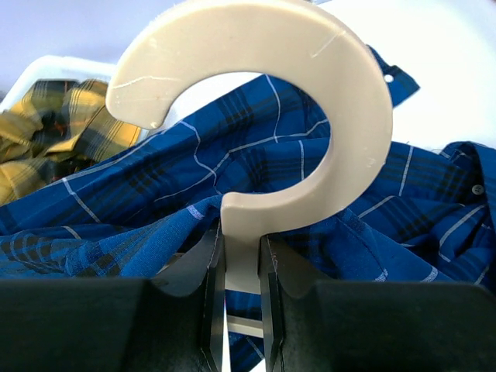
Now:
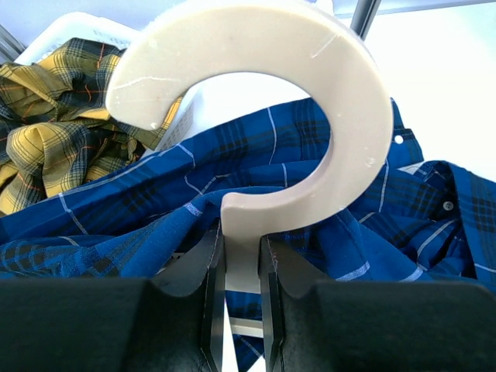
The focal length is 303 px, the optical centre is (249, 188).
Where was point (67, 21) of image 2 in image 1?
[37, 66]
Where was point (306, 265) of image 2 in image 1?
on the gripper
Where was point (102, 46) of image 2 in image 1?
[65, 83]
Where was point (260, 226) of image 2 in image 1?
moved
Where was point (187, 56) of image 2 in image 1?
moved
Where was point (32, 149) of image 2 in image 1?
[1, 189]
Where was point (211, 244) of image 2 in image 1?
on the gripper
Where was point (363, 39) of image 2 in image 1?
hidden
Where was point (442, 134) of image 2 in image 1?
[416, 104]
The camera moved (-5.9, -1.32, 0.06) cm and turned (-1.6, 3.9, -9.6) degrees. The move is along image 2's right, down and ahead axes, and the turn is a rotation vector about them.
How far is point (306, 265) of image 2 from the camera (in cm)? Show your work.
In image 1: it moves with the camera, so can't triangulate
Estimated depth ≈ 8.9 cm
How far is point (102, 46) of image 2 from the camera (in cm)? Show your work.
In image 1: (65, 83)
Lens distortion: small
Without the rotation = (65, 83) rotated by (1.6, -3.9, 9.6) degrees = (56, 36)
Parallax in x = 56 - 102 = -46 px
Pixels from centre = 56 - 249 = -193 px
Depth = (focal length · move right - pixels from centre · move ahead) / parallax = (303 · (-5.9) - (-193) · 0.06) / (-46) = (-1787.7 - (-11.58)) / (-46) = -1776.12 / (-46) = 38.6 cm
